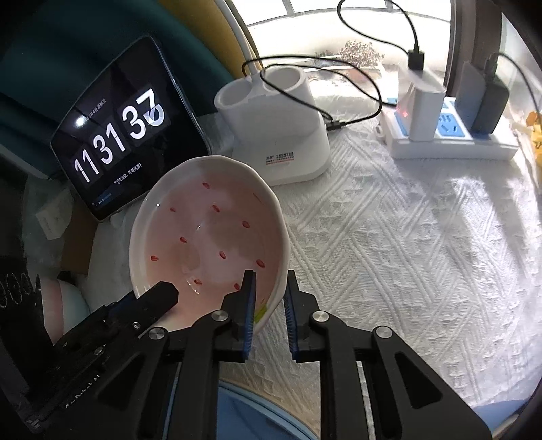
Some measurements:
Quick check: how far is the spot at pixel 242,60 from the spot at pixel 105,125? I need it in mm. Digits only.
186
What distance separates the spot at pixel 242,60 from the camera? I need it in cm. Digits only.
17.9
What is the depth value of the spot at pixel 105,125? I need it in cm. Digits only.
18.2
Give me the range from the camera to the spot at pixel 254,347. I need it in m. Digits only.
0.153
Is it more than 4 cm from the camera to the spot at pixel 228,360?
yep
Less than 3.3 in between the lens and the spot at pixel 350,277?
nope
